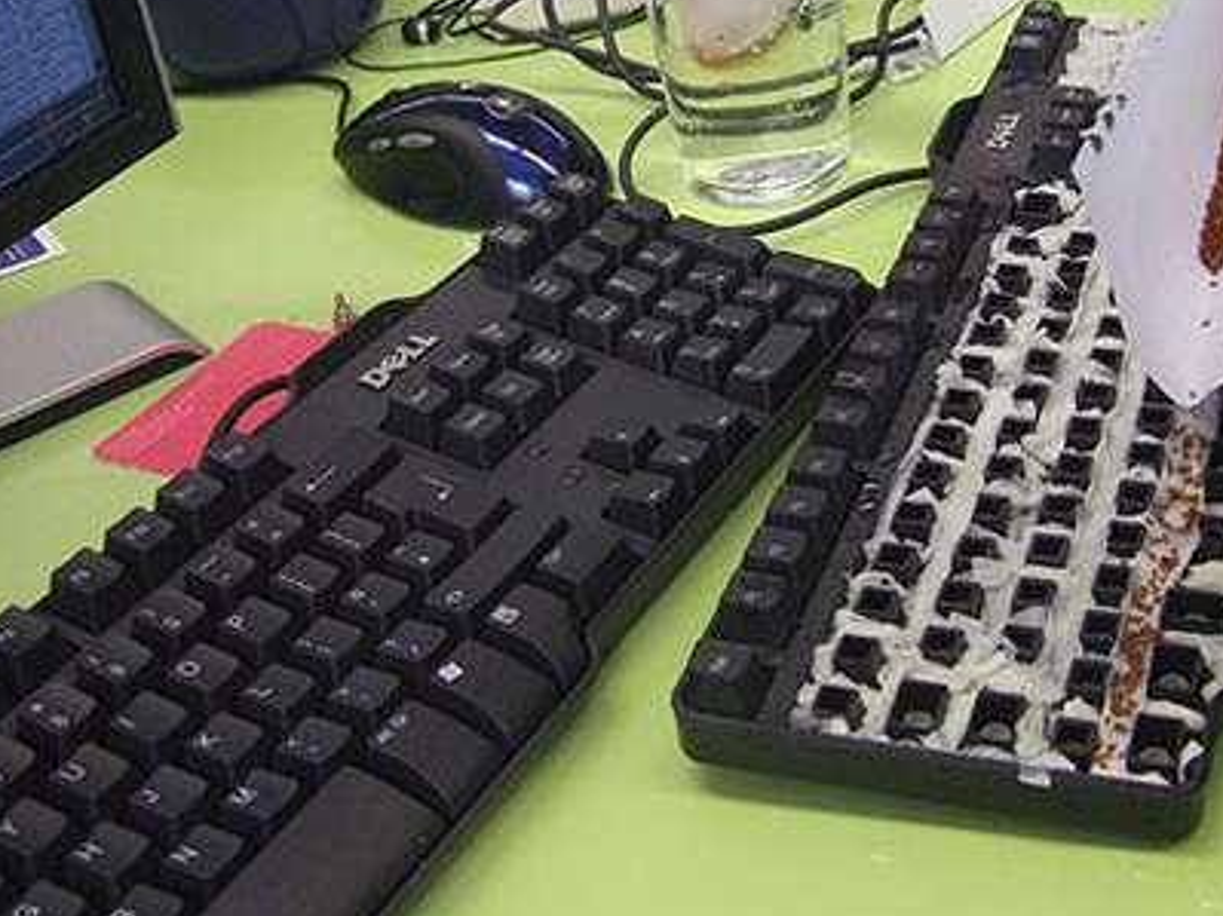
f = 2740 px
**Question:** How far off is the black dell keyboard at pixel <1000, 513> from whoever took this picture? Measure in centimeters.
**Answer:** 104.4

